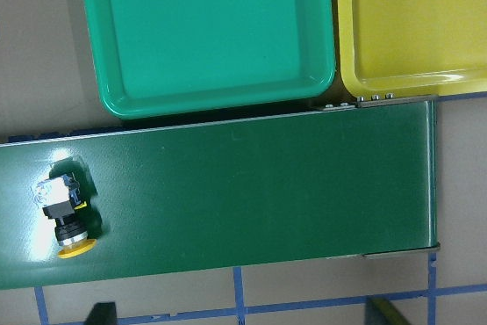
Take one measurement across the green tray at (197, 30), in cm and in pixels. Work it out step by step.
Physical size ≈ 25.2 cm
Edges: (89, 35), (331, 20)
Size in pixels = sqrt((331 - 89)^2 + (35 - 20)^2) = 242 px
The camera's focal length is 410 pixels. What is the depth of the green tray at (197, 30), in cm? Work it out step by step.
Distance = focal length * physical size / size in pixels = 410 * 25.2 / 242 = 42.7 cm
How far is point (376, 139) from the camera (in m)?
0.399
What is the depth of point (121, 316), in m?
0.510
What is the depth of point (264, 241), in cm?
41.8
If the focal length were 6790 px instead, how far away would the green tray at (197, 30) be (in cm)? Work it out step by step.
Distance = focal length * physical size / size in pixels = 6790 * 25.2 / 242 = 707.1 cm
